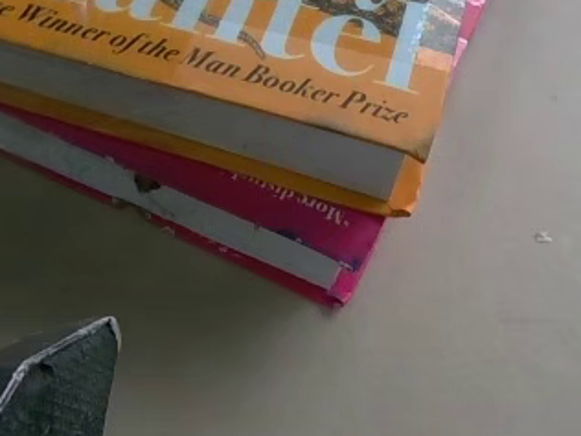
Which is more close to camera, the point at [205, 85] or the point at [390, 341]? I'd say the point at [205, 85].
How far away does the point at [374, 72] sit from the point where this was shot? 18.9 cm from the camera.
the depth at the point at [262, 208]? Depth: 20.1 cm.
What is the depth value of the point at [390, 186]? Its depth is about 18.7 cm.
From this vantage point, how far off is the point at [442, 218]? Roughly 24.1 cm from the viewpoint.
